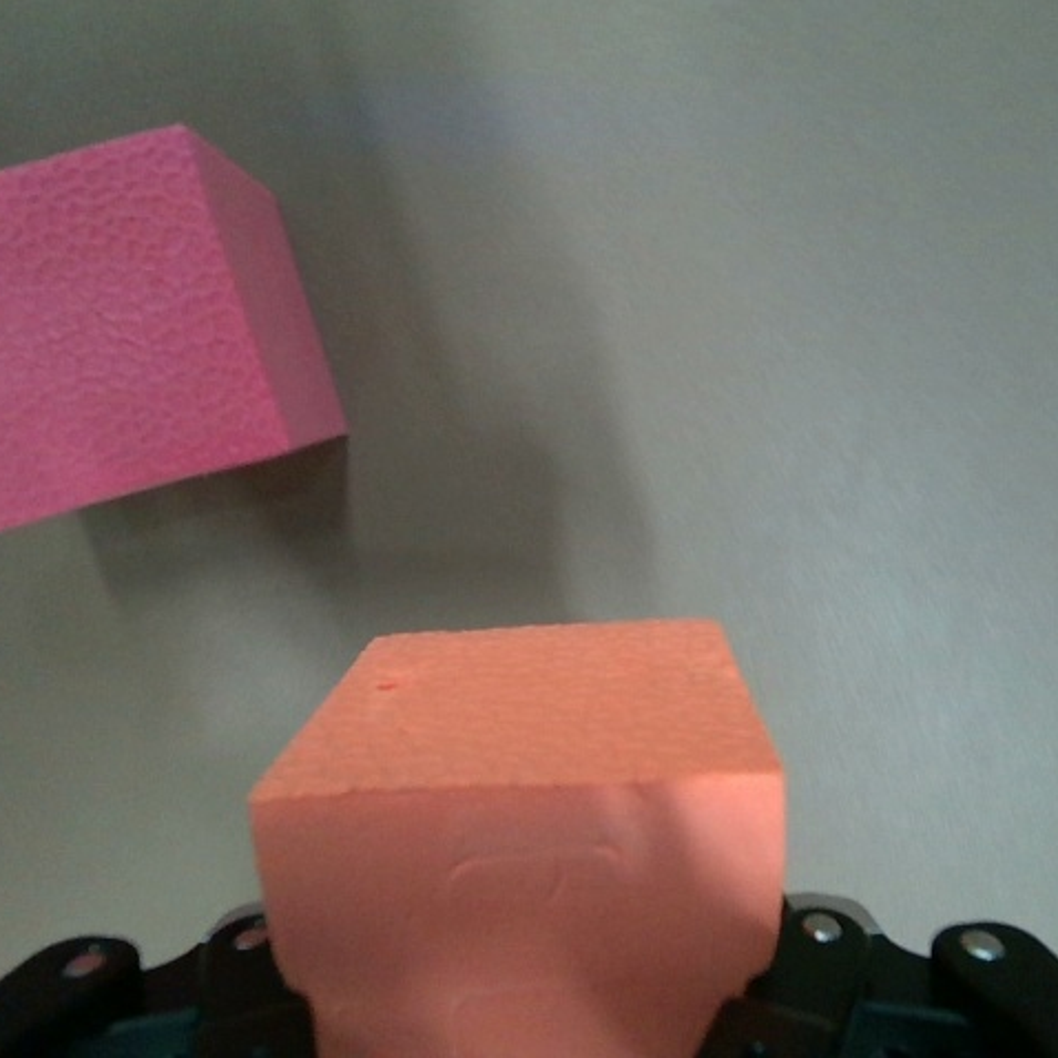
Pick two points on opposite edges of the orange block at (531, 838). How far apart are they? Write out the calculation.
Actual span ~ 5.8 cm
Opposite edges: (255, 838), (782, 838)
Apparent span = 782 - 255 = 527 px
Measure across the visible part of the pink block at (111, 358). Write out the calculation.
Actual span ~ 5.7 cm
Opposite edges: (57, 156), (146, 488)
Apparent span = sqrt((146 - 57)**2 + (488 - 156)**2) = 344 px
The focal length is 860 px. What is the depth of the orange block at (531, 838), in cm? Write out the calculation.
Depth = focal length * actual span / apparent span = 860 * 5.8 / 527 = 9.5 cm
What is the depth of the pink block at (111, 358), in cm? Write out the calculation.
Depth = focal length * actual span / apparent span = 860 * 5.7 / 344 = 14.2 cm
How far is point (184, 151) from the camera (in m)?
0.143
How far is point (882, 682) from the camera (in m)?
0.225
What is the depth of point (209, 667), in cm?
22.5
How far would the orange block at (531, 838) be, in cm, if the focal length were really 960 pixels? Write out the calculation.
Depth = focal length * actual span / apparent span = 960 * 5.8 / 527 = 10.6 cm
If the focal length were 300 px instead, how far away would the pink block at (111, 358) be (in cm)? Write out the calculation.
Depth = focal length * actual span / apparent span = 300 * 5.7 / 344 = 5.0 cm
